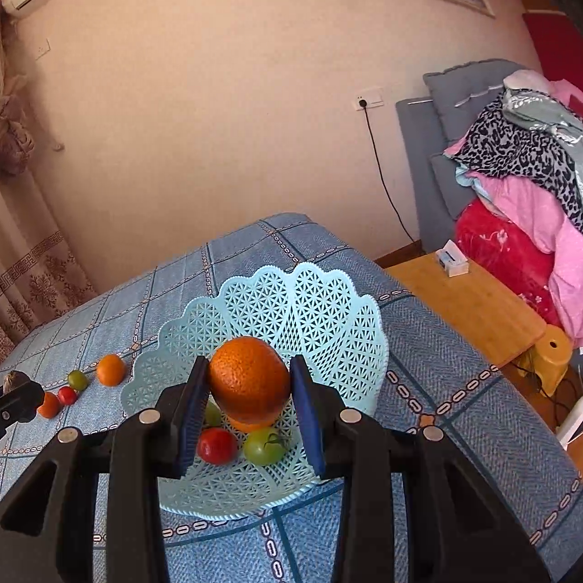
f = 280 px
The orange at (x=248, y=378) is fixed in place; which horizontal direction should the basket at (x=344, y=337) be shifted to reach it?
a) right
b) left
b
Relative to the camera, is the orange at (x=248, y=378) closer or farther than the basket at (x=344, y=337)?
a) closer
b) farther
a
Would the gripper, opening to 2 cm, be wide enough for the orange at (x=248, y=378)?
a) Yes
b) No
b
